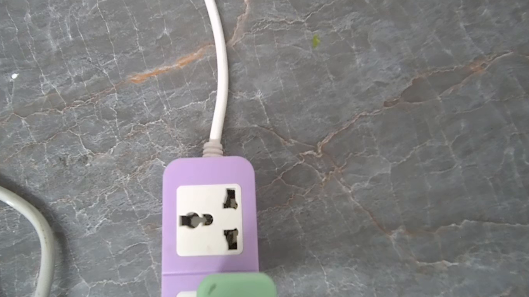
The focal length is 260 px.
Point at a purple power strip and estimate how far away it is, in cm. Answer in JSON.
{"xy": [223, 170], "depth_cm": 12.8}
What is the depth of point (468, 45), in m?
0.182
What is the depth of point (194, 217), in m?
0.125
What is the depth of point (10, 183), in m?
0.168
